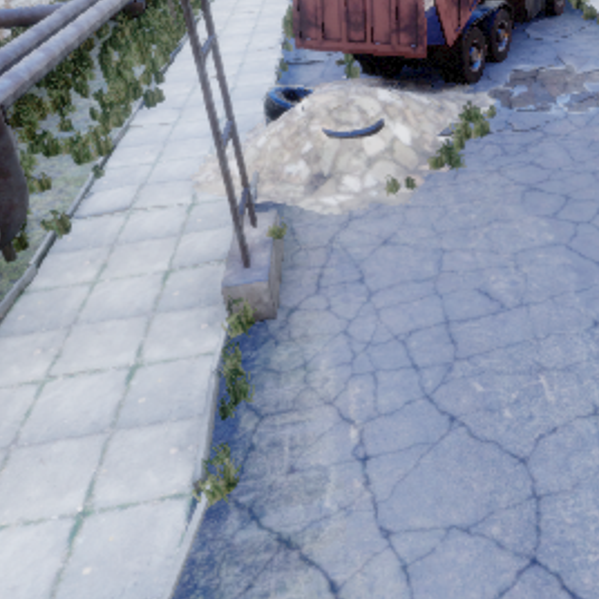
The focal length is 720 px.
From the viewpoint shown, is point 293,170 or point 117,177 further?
point 117,177

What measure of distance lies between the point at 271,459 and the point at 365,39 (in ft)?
28.5

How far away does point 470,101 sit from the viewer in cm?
1287

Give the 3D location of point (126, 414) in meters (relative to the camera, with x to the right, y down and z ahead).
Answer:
(-1.76, 1.13, 8.57)

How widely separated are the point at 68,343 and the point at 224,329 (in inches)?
80.1

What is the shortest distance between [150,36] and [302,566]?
1870 centimetres

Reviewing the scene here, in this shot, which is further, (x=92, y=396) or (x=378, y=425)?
(x=92, y=396)

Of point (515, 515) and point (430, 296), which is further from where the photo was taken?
point (430, 296)

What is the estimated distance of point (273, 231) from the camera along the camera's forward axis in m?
9.79

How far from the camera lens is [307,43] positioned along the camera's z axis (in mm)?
14018

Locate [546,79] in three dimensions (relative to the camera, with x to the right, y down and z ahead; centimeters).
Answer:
(540, -481, 1458)

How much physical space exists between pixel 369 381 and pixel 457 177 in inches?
190

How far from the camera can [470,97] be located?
46.5ft

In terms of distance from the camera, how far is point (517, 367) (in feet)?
25.6

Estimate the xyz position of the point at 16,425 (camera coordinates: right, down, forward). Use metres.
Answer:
(-2.90, 1.22, 8.81)

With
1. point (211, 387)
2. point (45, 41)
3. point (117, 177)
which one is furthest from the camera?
point (45, 41)

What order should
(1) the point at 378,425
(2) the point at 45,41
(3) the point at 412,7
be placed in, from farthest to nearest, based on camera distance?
(2) the point at 45,41 → (3) the point at 412,7 → (1) the point at 378,425

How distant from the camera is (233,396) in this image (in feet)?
26.8

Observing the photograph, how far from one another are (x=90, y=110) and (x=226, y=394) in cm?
1050

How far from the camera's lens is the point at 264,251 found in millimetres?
9599

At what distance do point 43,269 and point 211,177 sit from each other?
10.2ft

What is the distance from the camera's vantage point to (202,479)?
24.3 ft

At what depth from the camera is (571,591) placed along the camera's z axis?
5.79m
